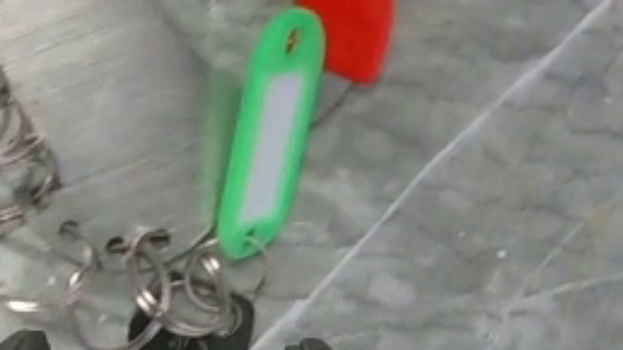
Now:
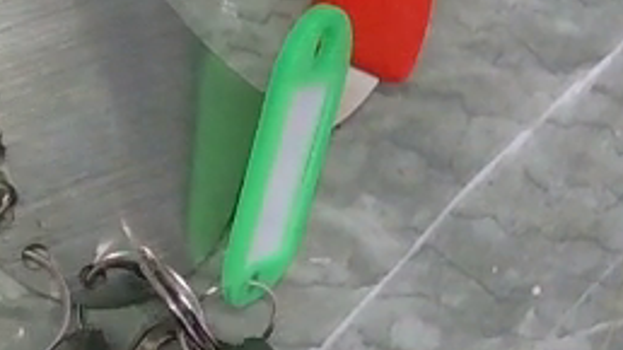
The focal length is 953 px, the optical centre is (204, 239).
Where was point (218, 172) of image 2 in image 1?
[211, 148]
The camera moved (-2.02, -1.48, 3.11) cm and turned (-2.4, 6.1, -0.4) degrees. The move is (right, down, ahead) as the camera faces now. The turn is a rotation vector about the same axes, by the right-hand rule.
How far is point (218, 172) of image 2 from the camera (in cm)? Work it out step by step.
Same point in image 1: (211, 148)
Lens distortion: small
Corrected for the turn = (211, 148) rotated by (2.4, -6.1, 0.4) degrees = (110, 107)
Disparity in x = 110 − 218 = -108 px
Pixels from centre = 110 − 204 = -94 px
Depth = (focal length × move right − pixels from centre × move ahead) / disparity = (953 × (-2.02) − (-94) × 3.11) / (-108) = (-1925.06 − (-292.34)) / (-108) = -1632.72 / (-108) = 15.1 cm
